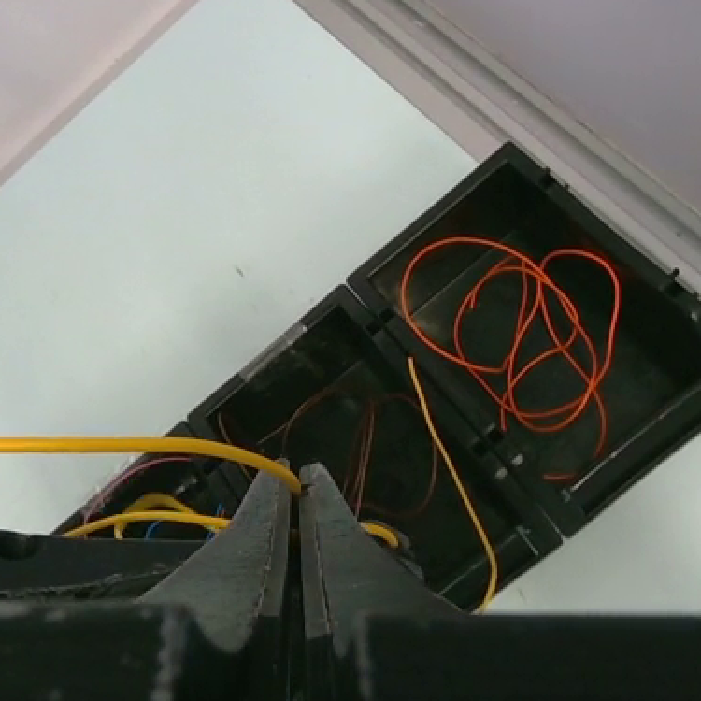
For the black plastic compartment tray near (673, 380), the width is 12.0 cm.
The longest measurement of the black plastic compartment tray near (673, 380) is around 18.2 cm.
Measured point to point, the black two-compartment box near (191, 477) and the black plastic compartment tray near (673, 380) are 28.7 cm apart.
